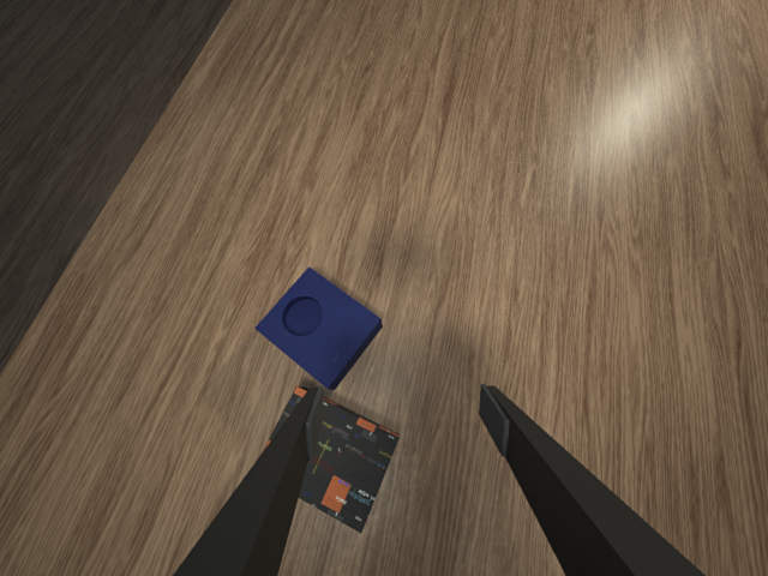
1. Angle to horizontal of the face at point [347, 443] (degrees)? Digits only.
0
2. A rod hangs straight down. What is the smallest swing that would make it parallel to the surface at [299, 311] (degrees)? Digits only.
89
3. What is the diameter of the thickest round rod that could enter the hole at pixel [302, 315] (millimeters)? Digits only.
35
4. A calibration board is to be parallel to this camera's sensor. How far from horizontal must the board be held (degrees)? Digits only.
20
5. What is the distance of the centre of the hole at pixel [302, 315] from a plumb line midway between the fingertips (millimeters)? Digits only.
105
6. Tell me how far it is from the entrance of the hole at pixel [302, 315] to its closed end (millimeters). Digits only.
10
